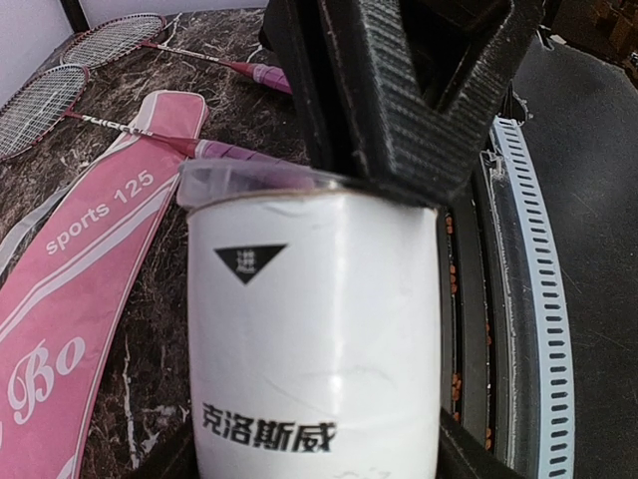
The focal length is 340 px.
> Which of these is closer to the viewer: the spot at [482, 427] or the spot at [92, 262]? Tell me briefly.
Going with the spot at [482, 427].
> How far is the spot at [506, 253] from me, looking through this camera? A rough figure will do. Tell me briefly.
The spot at [506, 253] sits about 27 centimetres away.
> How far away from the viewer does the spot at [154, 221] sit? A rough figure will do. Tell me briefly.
Roughly 28 centimetres.
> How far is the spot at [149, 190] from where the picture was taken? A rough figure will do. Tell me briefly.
Looks like 30 centimetres.
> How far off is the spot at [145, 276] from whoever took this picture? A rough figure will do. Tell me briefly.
It's roughly 26 centimetres from the lens.
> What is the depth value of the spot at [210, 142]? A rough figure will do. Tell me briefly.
Looks like 30 centimetres.
